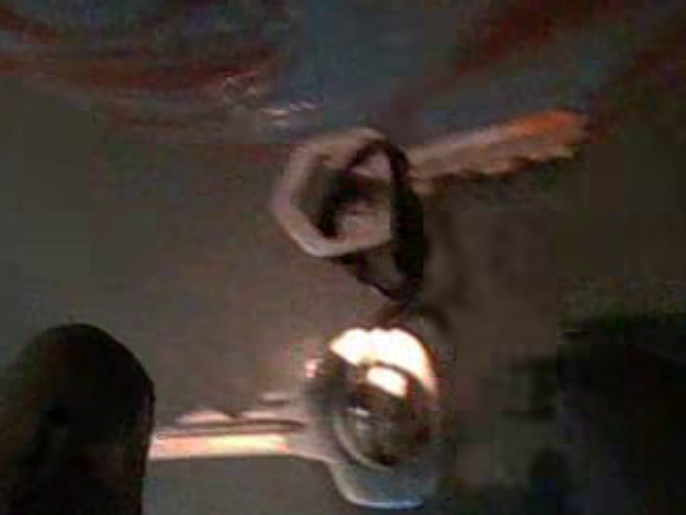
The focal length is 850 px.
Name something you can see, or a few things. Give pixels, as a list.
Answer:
- keys (372, 405)

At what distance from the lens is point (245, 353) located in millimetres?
125

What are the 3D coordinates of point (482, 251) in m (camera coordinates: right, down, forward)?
(0.019, -0.001, 0.119)

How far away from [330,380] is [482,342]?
0.022m

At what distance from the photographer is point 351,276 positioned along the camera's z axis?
125mm

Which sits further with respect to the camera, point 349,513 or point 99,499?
point 349,513

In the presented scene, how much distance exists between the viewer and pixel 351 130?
0.431 ft

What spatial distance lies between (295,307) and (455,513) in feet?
0.121

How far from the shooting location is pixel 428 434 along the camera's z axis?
116mm

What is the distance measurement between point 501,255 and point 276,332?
3.4cm

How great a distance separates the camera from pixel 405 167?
12.6cm

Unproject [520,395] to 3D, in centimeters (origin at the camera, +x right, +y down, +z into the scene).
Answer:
(2.4, 1.9, 11.4)

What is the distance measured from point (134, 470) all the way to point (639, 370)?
5.4cm

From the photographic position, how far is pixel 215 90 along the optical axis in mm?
138

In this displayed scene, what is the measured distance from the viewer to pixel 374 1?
134 millimetres

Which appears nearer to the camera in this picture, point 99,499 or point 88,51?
point 99,499

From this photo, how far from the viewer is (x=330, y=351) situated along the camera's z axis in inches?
4.78
